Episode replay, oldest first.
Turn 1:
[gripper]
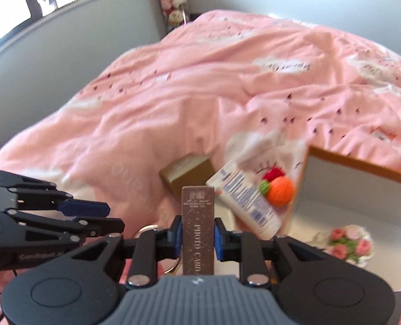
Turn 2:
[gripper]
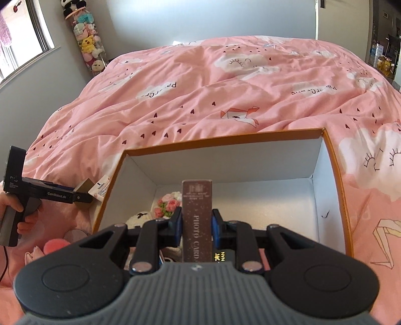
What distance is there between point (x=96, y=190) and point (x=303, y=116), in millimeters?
roughly 507 millimetres
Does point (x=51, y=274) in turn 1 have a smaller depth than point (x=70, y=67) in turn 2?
yes
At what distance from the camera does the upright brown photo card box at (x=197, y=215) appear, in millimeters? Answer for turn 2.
roughly 127 millimetres
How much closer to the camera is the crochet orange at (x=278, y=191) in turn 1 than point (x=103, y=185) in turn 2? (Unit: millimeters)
93 millimetres
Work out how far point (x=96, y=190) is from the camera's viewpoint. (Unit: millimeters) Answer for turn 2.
roughly 338 millimetres
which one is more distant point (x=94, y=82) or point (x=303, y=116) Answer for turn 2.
point (x=94, y=82)
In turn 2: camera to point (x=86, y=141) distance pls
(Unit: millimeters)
roughly 413 millimetres
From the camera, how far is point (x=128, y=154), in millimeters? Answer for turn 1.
roughly 264 millimetres
